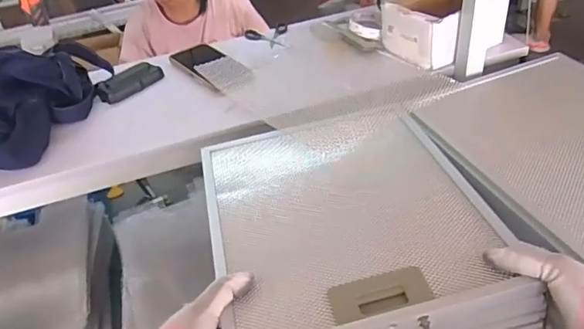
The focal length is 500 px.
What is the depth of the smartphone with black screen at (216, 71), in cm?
83.8
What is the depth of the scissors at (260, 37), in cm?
92.7
